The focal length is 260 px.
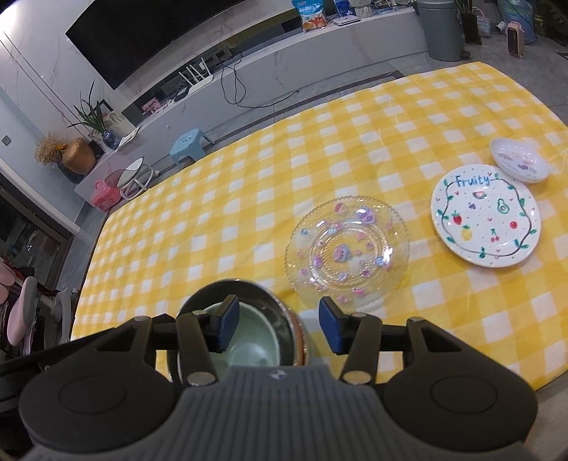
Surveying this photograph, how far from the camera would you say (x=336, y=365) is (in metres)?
0.230

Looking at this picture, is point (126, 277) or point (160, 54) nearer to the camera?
point (126, 277)

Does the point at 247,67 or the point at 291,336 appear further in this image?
the point at 247,67

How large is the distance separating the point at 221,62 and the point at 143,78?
61.5cm

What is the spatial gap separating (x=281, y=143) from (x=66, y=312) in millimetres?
1758

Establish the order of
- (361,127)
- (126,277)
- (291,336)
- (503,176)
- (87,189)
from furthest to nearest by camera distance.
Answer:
(87,189)
(126,277)
(361,127)
(503,176)
(291,336)

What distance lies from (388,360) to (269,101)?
5.547ft

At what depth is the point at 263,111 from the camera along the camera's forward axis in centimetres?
153.4

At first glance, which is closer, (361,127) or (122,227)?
(361,127)

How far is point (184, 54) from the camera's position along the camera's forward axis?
1.438 m

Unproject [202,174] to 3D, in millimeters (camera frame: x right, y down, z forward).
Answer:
(-172, -144, 570)

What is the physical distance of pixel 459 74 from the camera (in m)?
0.392

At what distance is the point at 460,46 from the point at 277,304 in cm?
177.4

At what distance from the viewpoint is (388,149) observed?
0.363 metres

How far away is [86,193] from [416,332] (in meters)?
2.821

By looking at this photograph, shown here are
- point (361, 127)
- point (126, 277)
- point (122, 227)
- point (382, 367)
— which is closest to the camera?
point (382, 367)

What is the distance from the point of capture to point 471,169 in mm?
271

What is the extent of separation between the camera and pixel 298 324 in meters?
0.198

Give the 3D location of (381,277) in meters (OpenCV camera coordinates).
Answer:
(0.110, 0.042, 0.272)

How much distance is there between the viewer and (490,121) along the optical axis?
30.1 centimetres

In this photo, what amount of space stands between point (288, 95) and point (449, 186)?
150.9cm

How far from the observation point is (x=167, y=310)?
0.391 meters

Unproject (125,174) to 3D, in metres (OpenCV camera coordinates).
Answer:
(-1.010, -0.424, 1.506)
